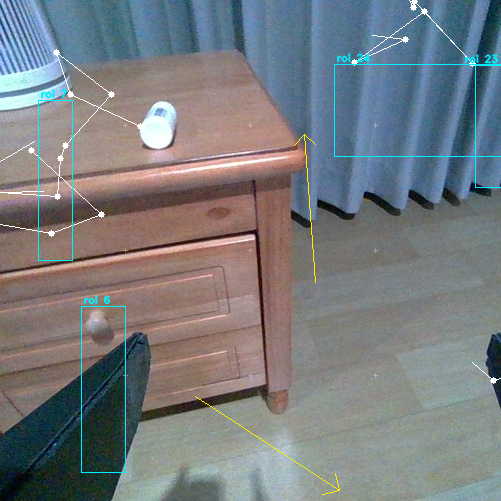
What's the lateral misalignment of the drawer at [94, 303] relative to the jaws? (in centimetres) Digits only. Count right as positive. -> -21.6
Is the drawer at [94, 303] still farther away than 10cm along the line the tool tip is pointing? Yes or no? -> yes
